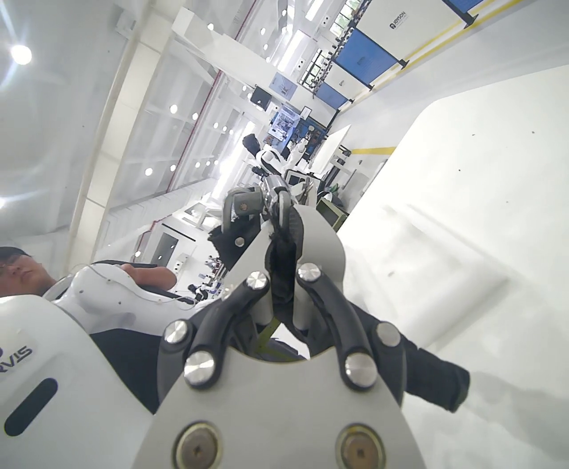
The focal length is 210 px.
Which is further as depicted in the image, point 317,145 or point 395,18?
point 317,145

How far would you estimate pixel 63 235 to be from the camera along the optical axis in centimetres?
400.7

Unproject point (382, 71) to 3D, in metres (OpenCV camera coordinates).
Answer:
(1.884, -2.935, 3.903)

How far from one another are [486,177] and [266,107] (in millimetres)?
6232

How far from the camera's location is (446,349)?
24.4 centimetres

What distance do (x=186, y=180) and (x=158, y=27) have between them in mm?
3733

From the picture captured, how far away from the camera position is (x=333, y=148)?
7.854 feet

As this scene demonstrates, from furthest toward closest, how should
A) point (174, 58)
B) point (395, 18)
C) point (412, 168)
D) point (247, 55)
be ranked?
point (247, 55)
point (174, 58)
point (395, 18)
point (412, 168)

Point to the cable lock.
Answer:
(242, 205)

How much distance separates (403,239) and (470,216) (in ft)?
0.345

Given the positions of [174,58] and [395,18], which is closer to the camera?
[395,18]

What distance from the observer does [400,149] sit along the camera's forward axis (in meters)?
0.575

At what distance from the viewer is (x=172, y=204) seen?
19.699 ft

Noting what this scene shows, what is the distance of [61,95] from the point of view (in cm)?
285.5

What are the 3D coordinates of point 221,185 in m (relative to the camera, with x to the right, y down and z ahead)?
(-1.901, -1.223, 6.470)

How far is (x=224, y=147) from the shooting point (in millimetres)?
6353

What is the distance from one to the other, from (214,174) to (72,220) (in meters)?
3.556

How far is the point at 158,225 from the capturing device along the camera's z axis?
5.927m
